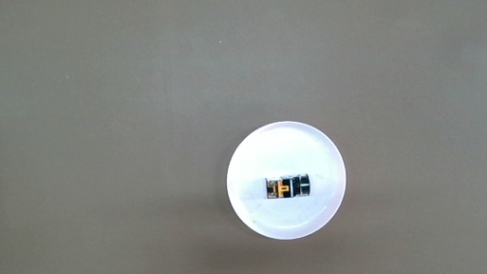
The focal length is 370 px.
Would you mind estimating how wide the white plate is in mm? Format: JSON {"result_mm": 185}
Find the distance between the white plate and the camera. (in mm) Format: JSON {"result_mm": 579}
